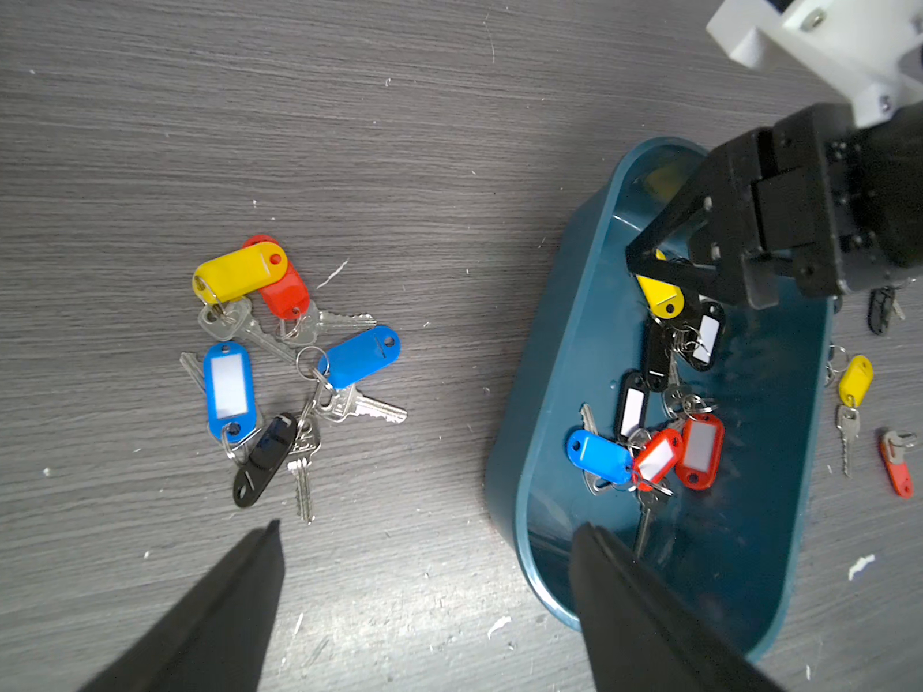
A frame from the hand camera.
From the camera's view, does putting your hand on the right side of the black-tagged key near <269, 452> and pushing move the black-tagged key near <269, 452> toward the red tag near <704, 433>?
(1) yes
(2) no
2
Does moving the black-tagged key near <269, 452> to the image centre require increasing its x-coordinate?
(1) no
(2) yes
2
